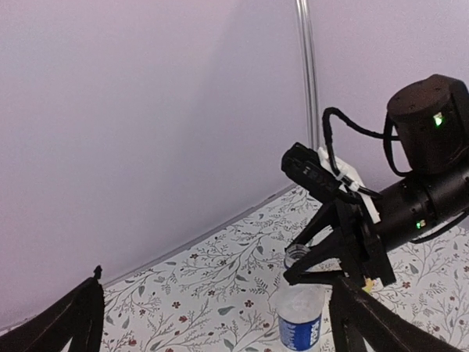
Measured only along the gripper's pointing direction, how far away from the fingertips is the bottle?
(A) 0.101 m
(B) 0.037 m
(C) 0.023 m
(D) 0.061 m
(A) 0.101 m
Should the gripper go up or down in the onboard camera view so it's aimed squarely at the bottle?
(A) up
(B) down
(B) down
Relative to my gripper, is the bottle on the left or the right?
(A) right
(B) left
(A) right
